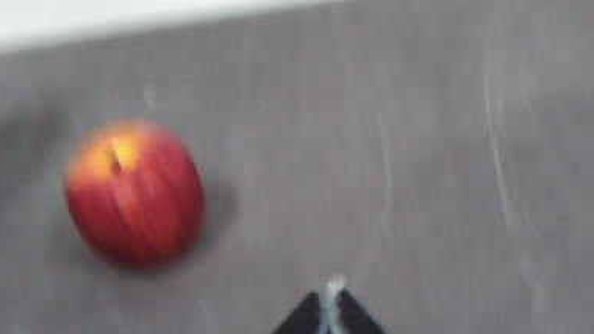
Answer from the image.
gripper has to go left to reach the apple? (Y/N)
Y
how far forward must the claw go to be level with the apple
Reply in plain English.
The remaining forward travel before the fingers are even with the apple is 23.0 cm.
